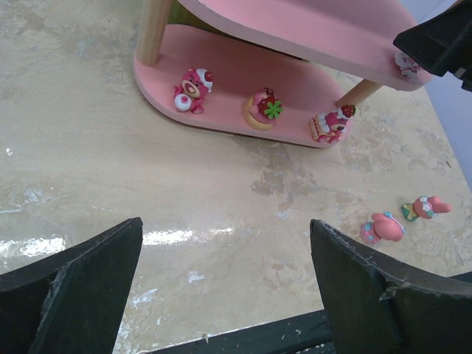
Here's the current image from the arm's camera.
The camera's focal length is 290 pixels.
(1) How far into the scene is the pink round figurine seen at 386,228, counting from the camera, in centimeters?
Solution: 45.3
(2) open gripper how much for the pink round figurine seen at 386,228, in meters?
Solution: 0.040
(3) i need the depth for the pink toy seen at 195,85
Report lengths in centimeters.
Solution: 36.1
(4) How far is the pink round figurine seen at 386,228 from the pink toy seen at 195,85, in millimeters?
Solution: 360
